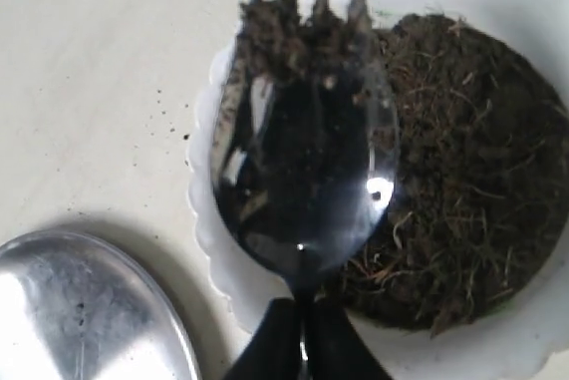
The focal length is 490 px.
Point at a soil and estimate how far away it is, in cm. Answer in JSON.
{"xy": [471, 225], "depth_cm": 14.2}
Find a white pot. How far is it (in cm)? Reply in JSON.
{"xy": [555, 26], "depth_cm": 11.9}
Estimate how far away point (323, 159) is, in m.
0.101
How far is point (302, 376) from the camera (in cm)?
10.4
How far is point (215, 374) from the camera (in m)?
0.246
